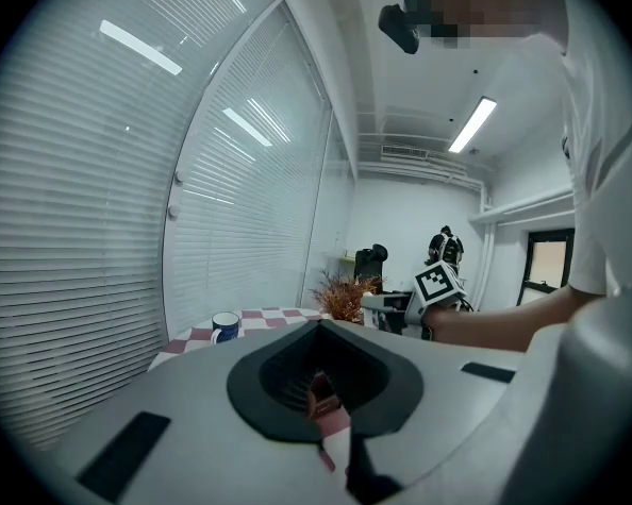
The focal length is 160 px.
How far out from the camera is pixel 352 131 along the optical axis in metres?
2.12

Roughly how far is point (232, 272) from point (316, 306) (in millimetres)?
1490

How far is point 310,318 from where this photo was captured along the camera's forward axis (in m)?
0.70

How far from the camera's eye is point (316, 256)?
162.0 centimetres

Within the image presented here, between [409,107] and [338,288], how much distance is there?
3.09m

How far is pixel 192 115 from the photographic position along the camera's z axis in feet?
1.00

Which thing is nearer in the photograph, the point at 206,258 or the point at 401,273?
the point at 206,258

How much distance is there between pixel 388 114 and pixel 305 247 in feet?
8.66

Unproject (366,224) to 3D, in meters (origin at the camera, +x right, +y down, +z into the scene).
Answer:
(1.119, -0.610, 3.430)

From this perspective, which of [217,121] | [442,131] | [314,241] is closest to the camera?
[217,121]

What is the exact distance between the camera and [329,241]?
2.00 meters

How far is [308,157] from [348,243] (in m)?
2.67

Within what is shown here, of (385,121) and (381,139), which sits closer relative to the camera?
(385,121)

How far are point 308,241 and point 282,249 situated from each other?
0.39m

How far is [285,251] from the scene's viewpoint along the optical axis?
1.04 meters

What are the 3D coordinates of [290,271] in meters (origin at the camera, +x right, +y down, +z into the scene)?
(-0.183, 0.141, 1.167)

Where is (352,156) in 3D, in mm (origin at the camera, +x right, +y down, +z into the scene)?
(626, -1633, 2445)

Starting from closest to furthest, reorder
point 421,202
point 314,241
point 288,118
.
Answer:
point 288,118
point 314,241
point 421,202

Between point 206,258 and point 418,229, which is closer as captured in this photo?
point 206,258

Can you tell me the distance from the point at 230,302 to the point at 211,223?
35.7 centimetres

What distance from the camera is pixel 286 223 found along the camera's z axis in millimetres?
981

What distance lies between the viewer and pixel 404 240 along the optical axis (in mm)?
3224

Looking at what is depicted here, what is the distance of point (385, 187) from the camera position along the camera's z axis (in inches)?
129.37
